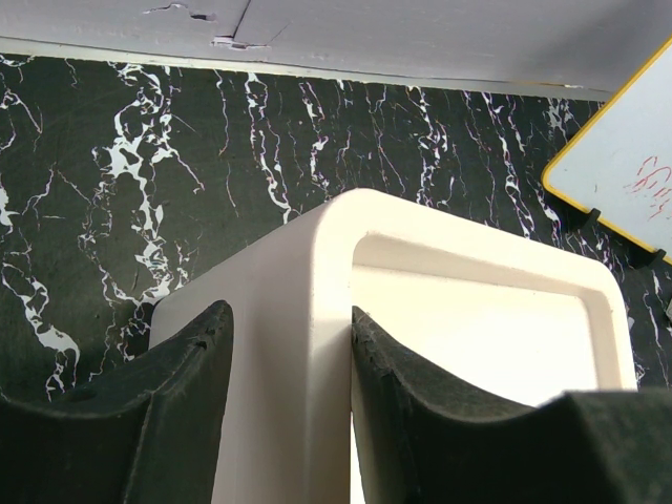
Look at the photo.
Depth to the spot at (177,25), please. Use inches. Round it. Around 16 inches.
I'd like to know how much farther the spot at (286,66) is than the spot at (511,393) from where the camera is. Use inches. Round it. Around 11 inches.
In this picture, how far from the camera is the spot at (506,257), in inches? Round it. Around 7 inches.
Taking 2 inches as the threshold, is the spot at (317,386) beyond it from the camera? Yes.
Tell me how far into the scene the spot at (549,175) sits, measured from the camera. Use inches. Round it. Around 24 inches.
